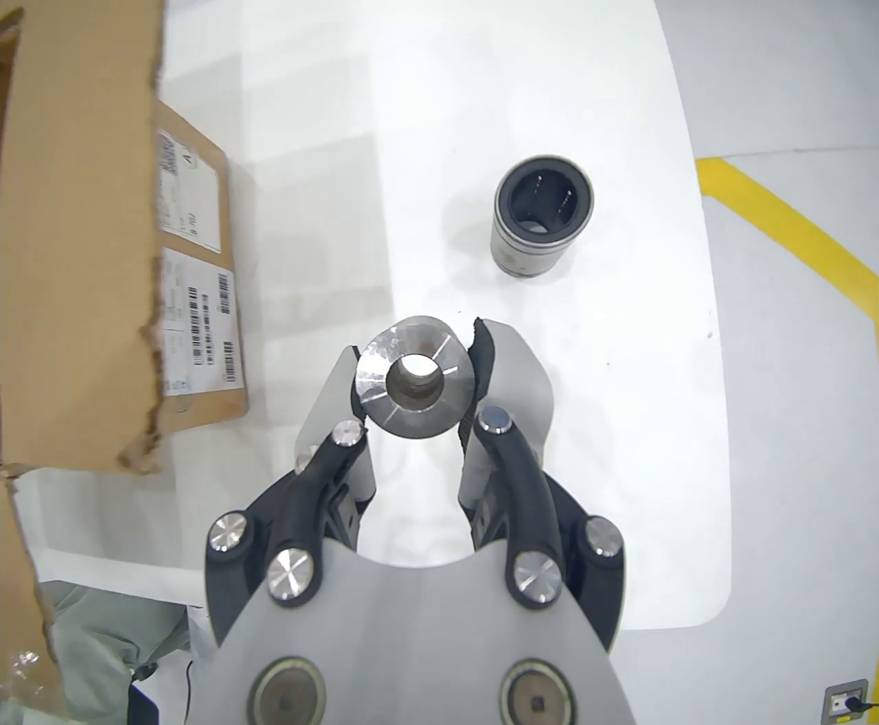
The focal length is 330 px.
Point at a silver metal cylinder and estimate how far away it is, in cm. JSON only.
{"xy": [544, 200], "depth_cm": 20.1}
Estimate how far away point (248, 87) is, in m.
0.28
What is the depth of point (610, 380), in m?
0.23
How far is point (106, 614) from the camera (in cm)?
45.7
